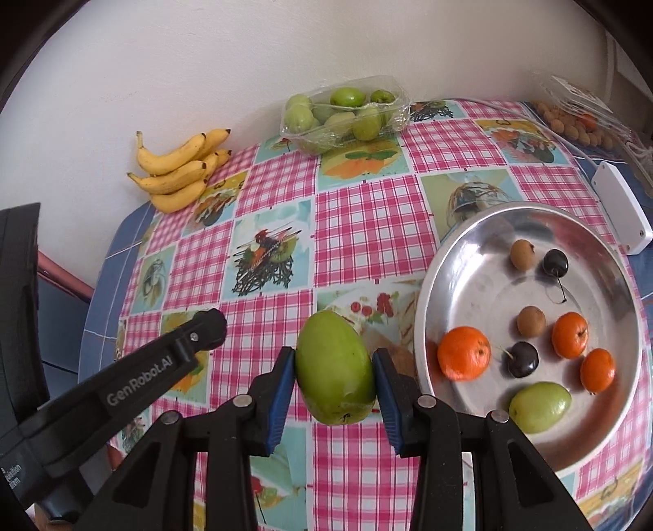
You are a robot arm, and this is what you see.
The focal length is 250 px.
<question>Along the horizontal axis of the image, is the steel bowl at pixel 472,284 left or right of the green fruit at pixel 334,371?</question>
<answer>Right.</answer>
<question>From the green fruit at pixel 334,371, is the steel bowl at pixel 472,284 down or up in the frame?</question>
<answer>Up.</answer>
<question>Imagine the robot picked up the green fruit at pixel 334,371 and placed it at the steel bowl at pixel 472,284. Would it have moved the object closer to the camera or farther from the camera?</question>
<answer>Farther.</answer>
